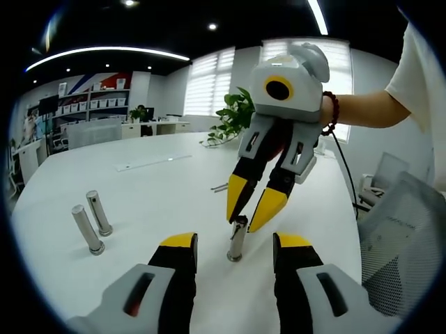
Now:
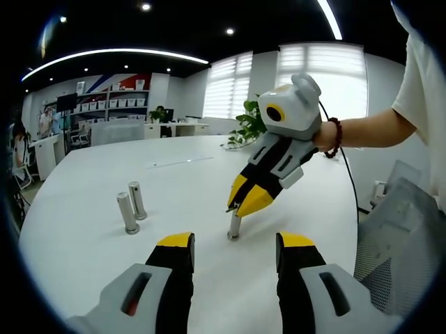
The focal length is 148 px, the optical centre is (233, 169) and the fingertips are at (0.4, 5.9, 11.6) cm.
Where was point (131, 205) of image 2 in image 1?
[90, 220]
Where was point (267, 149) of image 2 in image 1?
[262, 136]
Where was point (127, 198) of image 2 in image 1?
[82, 212]
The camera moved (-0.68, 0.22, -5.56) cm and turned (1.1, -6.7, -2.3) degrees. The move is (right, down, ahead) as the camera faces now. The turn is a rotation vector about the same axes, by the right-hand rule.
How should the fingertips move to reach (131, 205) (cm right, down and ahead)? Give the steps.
Same point in image 1: (90, 220)
Lens distortion: too large to triangulate
Depth ~ 17.6 cm
Right of the camera ~ -15.2 cm
Down from the camera ~ 5.4 cm
From the fingertips = (right, down, depth) - fingertips = (-15.2, 5.4, 17.6) - (0.4, 5.9, 11.6) = (-15.6, -0.5, 6.0) cm
If I closed now, would that point be between the fingertips? no
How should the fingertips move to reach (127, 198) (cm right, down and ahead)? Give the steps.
Same point in image 1: (82, 212)
Lens distortion: too large to triangulate
Depth ~ 16.4 cm
Right of the camera ~ -14.8 cm
Down from the camera ~ 4.0 cm
From the fingertips = (right, down, depth) - fingertips = (-14.8, 4.0, 16.4) - (0.4, 5.9, 11.6) = (-15.2, -1.9, 4.8) cm
If I closed now, would that point be between the fingertips? no
